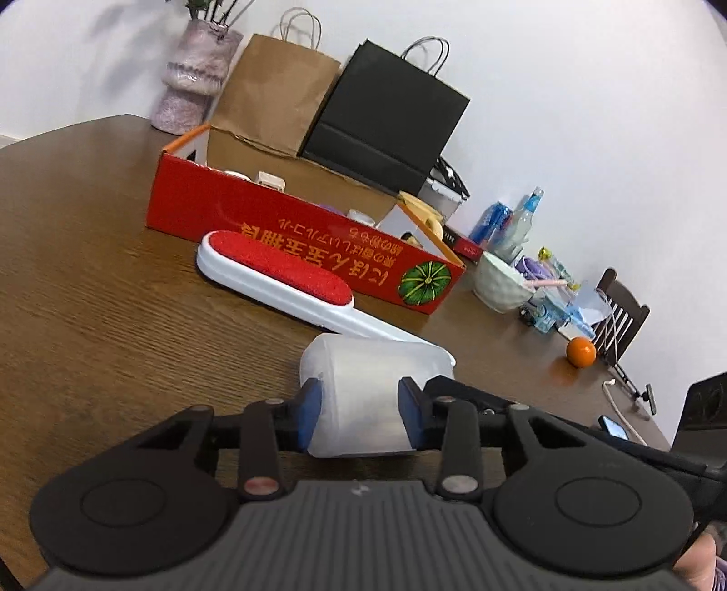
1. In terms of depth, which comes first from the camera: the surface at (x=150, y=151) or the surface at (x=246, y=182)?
That's the surface at (x=246, y=182).
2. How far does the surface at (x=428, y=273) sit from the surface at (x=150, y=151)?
I get 45 cm.
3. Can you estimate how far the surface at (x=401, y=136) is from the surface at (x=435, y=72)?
That's roughly 22 cm.
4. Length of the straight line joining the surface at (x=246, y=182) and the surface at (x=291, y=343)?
The distance is about 14 cm.
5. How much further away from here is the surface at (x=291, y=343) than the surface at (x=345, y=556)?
Looks like 19 cm.
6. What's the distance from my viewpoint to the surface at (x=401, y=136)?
Close to 62 cm.
